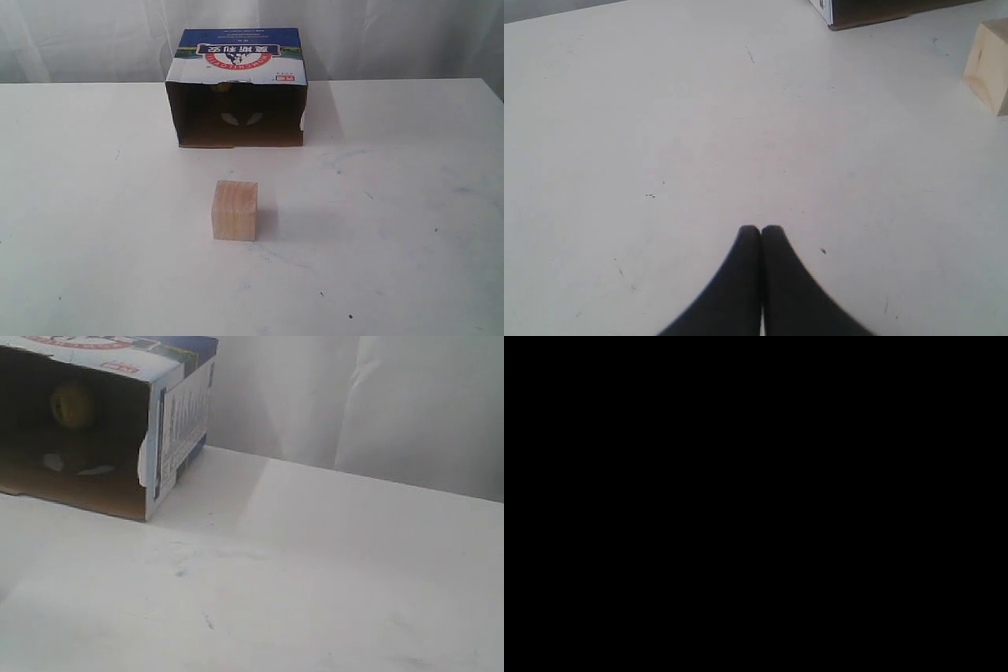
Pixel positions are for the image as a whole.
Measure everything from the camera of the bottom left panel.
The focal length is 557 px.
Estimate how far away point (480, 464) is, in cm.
73.1
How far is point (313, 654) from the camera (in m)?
0.407
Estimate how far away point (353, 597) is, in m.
0.474
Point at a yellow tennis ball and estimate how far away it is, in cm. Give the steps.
Location: (70, 404)
Endpoints: (52, 410), (94, 402)
Span in pixels = √((94 - 52)² + (410 - 402)²) = 43 px
Actual span ≈ 5.0 cm
Distance = focal length × actual span / span in pixels = 557 × 5.0 / 43 = 64.8 cm
